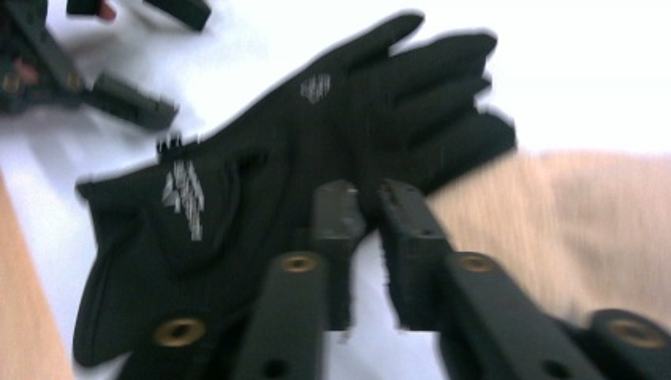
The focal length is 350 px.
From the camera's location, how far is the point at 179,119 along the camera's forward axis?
0.680 feet

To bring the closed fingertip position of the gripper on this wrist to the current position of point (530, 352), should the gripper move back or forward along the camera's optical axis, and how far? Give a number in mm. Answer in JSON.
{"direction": "back", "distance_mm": 66}

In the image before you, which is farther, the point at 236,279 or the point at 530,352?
the point at 236,279

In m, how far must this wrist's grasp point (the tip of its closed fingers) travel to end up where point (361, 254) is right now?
0.048

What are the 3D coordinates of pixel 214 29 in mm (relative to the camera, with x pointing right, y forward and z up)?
(-87, 248, 116)

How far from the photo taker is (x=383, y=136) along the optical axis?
6.70 inches

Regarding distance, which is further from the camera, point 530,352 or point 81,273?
point 81,273

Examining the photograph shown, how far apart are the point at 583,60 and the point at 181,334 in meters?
0.255

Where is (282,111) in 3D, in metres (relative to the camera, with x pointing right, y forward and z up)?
(-0.030, 0.194, 0.044)

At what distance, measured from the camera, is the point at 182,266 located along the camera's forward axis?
0.513ft

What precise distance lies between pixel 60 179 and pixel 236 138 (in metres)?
0.101

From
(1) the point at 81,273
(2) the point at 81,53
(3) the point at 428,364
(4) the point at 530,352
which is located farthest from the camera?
(2) the point at 81,53

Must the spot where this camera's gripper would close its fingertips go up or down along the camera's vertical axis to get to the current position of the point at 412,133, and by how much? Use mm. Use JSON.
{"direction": "up", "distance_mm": 34}

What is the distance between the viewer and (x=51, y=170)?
19.3 centimetres

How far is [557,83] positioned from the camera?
0.202 m

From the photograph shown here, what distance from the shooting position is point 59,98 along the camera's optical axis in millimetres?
166

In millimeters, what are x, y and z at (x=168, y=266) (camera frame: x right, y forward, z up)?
(-77, 158, -36)

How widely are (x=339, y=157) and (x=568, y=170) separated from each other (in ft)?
0.327

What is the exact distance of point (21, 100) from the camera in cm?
16.0

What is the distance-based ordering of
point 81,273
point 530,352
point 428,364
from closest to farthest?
point 530,352 → point 428,364 → point 81,273

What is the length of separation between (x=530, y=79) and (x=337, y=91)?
0.384 feet

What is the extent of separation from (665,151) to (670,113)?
2.8cm

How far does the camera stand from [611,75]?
20.2cm

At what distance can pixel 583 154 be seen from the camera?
5.72 inches

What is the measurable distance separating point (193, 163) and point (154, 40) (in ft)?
0.419

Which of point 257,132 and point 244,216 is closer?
point 244,216

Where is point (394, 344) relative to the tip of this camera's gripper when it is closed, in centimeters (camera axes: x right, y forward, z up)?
(1.5, 2.6, -5.6)
